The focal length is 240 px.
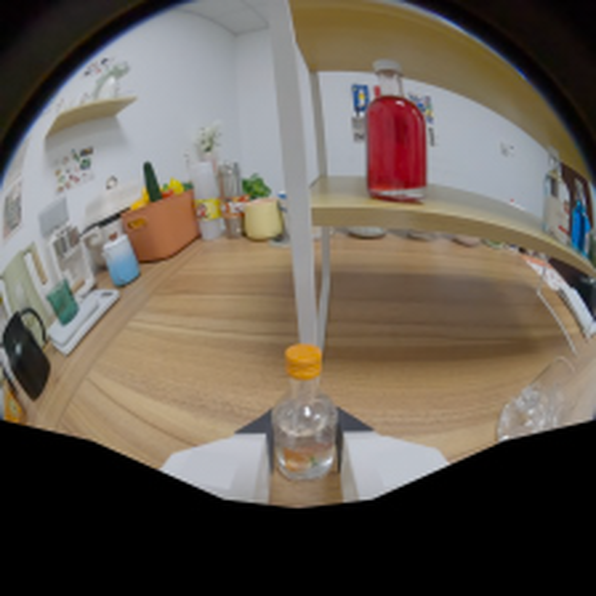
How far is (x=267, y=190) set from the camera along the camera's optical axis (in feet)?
4.076

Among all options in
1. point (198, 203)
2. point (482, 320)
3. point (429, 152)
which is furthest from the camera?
point (429, 152)

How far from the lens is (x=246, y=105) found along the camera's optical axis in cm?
138.6

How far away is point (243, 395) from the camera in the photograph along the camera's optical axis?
201 millimetres

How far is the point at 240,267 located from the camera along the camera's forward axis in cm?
42.9

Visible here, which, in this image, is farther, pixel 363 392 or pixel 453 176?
pixel 453 176

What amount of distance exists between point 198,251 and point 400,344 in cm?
49.7

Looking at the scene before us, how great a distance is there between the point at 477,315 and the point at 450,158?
193.4 centimetres

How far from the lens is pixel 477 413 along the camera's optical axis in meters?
0.146

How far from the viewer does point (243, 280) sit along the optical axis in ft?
1.261

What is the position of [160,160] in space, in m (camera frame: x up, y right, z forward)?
(0.663, -0.654, 0.810)

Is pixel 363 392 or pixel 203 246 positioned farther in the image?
pixel 203 246

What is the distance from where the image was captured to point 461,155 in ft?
4.249

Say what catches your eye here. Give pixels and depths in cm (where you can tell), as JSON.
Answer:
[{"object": "dark bag", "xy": [22, 352]}, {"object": "small wall shelf", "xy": [91, 118]}, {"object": "blue cup", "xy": [121, 259], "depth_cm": 39.6}, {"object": "wooden tabletop", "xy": [200, 360], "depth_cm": 24.0}, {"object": "orange cap", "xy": [304, 360]}, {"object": "white upright post", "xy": [304, 200], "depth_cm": 10.5}]

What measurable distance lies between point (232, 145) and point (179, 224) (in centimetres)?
143.8

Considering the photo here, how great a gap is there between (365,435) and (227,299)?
29.3 centimetres

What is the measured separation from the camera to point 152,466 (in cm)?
12.8

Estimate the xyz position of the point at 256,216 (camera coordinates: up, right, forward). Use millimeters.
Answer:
(193, -96, 512)
